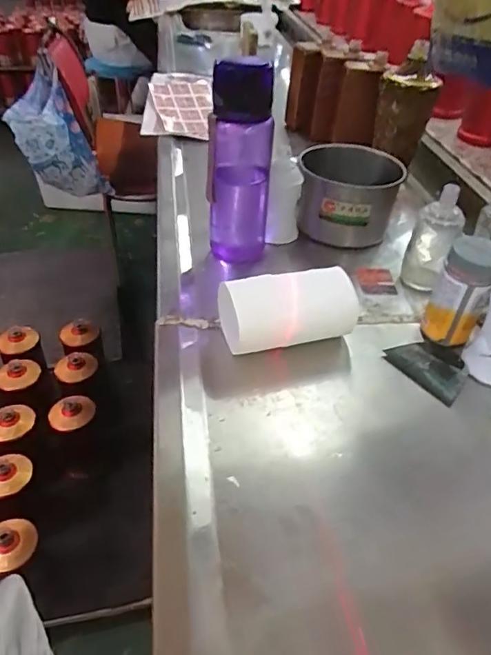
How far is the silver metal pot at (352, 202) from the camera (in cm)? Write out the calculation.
Endpoints: (300, 170), (406, 170)
Real size ≈ 14.7 cm
Size in the image = 406 − 300 = 106 px
Focal length ≈ 520 px
Distance from the camera = focal length × real size ÷ size in the image = 520 × 14.7 ÷ 106 = 72.1 cm
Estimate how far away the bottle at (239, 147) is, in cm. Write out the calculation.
Endpoints: (242, 58), (237, 263)
Real size ≈ 24.3 cm
Size in the image = √((242 − 237)² + (263 − 58)²) = 205 px
Distance from the camera = focal length × real size ÷ size in the image = 520 × 24.3 ÷ 205 = 61.6 cm
